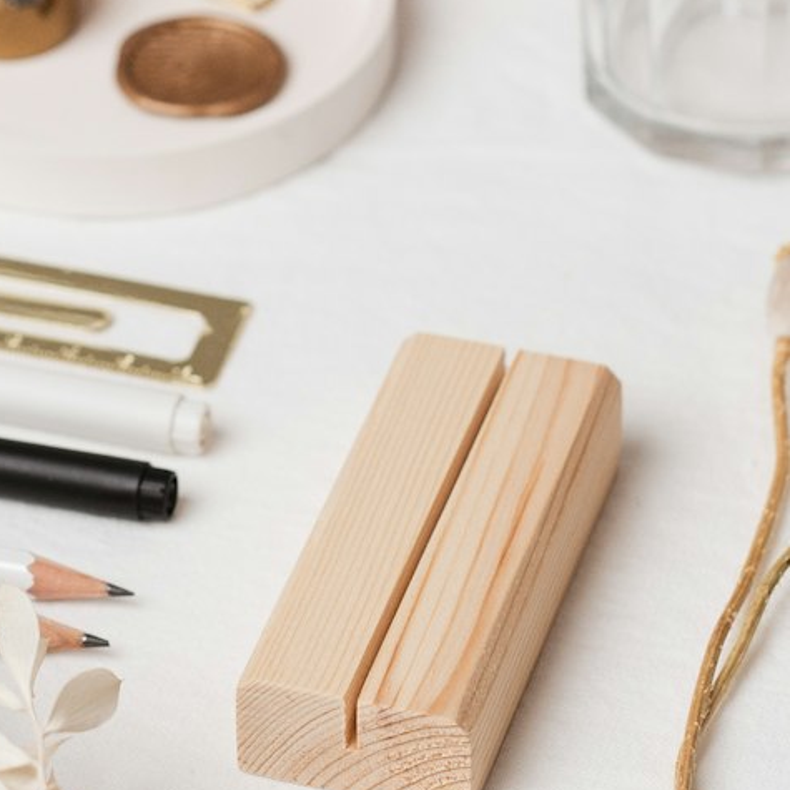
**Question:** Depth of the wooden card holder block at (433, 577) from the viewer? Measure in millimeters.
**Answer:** 714 millimeters

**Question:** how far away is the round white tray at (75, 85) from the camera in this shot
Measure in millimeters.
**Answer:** 856 millimeters

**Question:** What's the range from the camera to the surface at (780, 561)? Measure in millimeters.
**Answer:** 736 millimeters

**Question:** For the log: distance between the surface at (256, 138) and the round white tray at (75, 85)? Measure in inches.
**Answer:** 1.8 inches

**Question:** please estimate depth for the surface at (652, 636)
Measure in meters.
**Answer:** 0.735 meters

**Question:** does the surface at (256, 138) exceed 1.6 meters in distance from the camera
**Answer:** No

